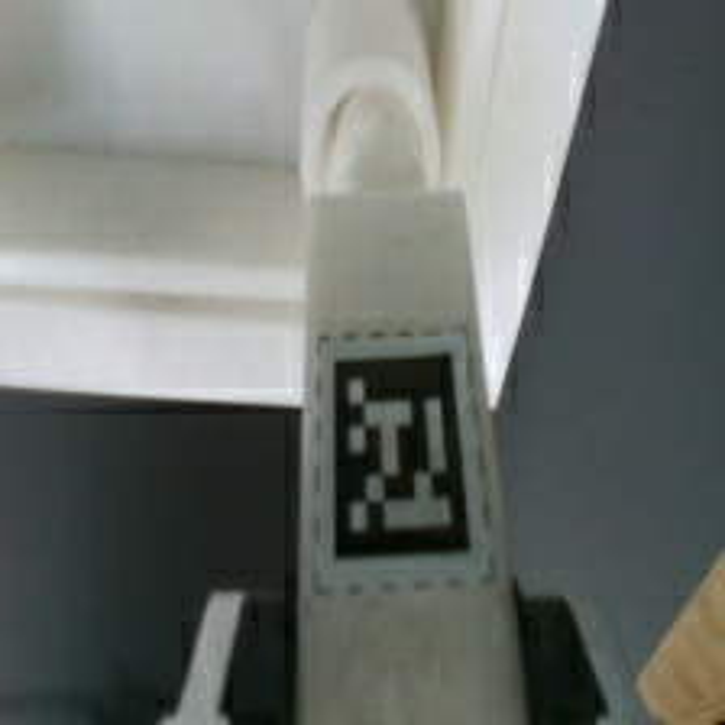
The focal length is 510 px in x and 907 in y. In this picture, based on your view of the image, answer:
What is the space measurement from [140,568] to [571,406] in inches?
8.04

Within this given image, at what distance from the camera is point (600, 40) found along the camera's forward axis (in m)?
0.143

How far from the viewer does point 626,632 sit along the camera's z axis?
0.984 ft

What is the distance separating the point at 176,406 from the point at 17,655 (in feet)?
0.554

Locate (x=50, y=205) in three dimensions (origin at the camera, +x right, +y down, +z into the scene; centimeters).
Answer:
(-8.9, -2.4, 14.4)

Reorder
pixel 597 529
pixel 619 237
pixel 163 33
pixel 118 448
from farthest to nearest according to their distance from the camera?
1. pixel 597 529
2. pixel 118 448
3. pixel 619 237
4. pixel 163 33

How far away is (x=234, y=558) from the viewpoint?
9.86 inches

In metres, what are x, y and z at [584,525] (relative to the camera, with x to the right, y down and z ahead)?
(0.105, 0.046, 0.249)

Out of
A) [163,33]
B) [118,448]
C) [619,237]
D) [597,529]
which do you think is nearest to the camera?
[163,33]

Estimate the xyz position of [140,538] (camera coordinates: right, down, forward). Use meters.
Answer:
(-0.106, 0.048, 0.241)

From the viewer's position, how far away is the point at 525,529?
0.815 ft

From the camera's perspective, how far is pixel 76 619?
270mm

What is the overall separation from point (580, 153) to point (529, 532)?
124mm

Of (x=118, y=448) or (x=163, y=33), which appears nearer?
(x=163, y=33)

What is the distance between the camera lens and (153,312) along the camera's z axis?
14.4cm

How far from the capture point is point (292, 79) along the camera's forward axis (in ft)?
0.469

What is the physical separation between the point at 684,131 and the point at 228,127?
138 millimetres

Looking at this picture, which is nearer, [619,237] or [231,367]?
[231,367]

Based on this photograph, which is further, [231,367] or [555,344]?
[555,344]

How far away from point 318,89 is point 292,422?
0.357ft

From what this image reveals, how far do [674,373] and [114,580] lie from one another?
0.260 m

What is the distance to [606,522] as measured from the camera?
0.249m

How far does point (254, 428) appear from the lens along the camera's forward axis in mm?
209
